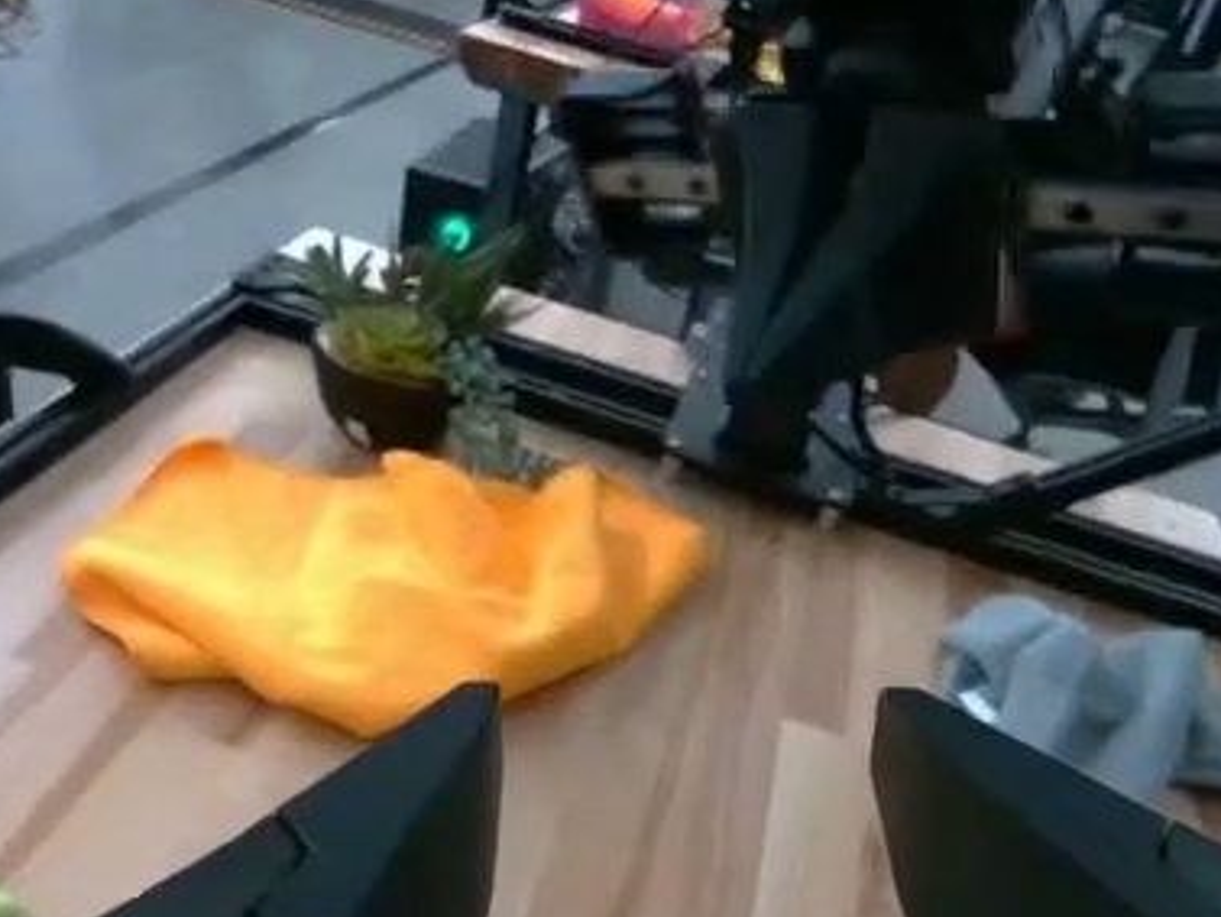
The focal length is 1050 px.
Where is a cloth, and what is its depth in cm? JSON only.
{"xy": [387, 584], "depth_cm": 50.4}
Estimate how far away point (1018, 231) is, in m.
0.26
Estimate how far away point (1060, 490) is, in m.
0.66
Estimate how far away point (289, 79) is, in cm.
396.6
